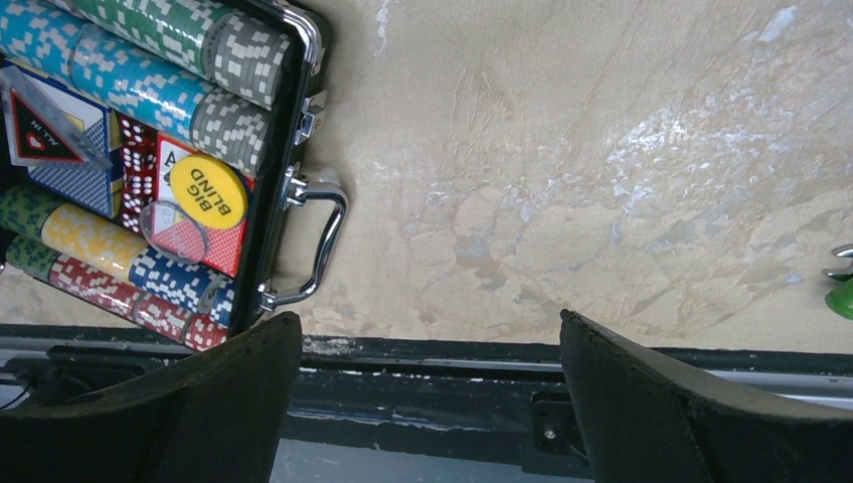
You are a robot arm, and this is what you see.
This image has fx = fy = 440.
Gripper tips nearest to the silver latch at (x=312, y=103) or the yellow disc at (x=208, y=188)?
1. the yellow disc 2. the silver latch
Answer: 2
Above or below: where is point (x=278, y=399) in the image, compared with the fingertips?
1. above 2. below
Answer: 2
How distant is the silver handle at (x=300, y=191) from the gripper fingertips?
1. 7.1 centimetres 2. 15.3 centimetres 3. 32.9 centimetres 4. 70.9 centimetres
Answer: 2
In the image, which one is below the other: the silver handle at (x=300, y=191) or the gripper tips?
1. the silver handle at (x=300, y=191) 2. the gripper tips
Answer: 2
